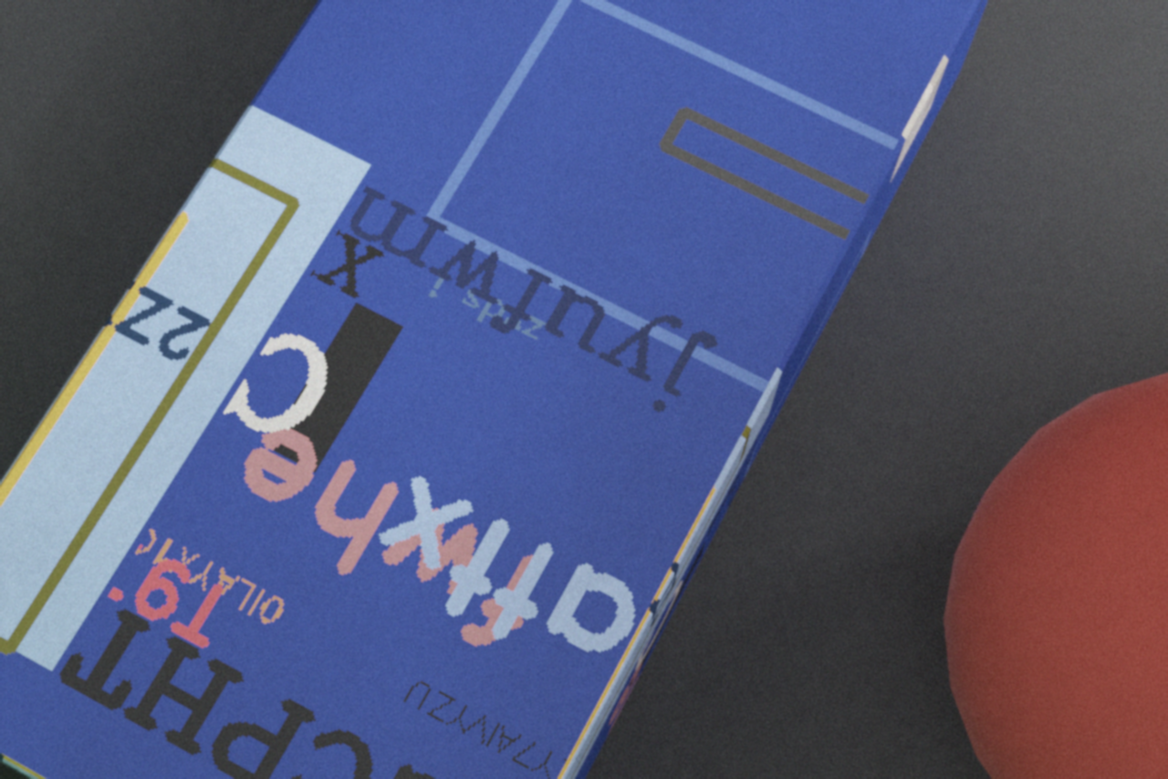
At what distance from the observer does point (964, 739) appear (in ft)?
0.999

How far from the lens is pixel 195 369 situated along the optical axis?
0.278 meters

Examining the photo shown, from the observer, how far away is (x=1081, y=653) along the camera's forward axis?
0.818 feet

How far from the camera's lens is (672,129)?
0.292 metres

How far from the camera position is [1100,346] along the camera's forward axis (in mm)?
326

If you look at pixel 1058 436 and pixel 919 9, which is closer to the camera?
pixel 1058 436

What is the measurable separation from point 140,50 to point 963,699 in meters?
0.176

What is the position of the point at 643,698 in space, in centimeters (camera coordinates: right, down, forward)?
(0.9, 4.7, 30.6)

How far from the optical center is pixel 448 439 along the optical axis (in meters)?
0.275

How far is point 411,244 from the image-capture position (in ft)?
0.935

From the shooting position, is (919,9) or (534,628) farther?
(919,9)

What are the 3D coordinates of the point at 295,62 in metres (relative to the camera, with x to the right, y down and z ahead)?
(-0.042, -0.048, 0.294)

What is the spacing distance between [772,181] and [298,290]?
7.0 cm

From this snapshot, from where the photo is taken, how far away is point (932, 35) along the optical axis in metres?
0.297

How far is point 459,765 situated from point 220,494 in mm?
49

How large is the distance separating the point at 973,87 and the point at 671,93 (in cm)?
7.2

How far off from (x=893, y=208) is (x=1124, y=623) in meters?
0.106

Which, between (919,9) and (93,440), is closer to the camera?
(93,440)

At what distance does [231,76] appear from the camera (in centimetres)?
34.0

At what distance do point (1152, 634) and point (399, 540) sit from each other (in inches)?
3.87

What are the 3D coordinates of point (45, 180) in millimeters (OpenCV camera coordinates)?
(-90, -35, 333)
